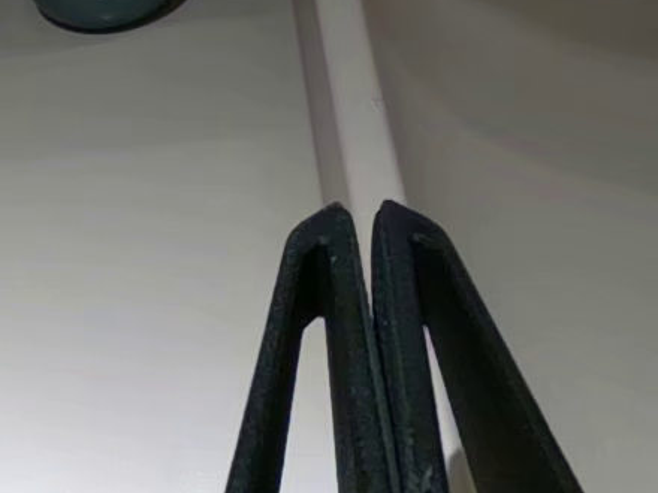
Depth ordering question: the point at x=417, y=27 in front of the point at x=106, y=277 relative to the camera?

no

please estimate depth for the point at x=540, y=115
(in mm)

439

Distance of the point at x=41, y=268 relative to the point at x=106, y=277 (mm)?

26

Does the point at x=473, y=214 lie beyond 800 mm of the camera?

no

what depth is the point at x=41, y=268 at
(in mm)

346

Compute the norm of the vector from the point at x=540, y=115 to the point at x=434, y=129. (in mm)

76

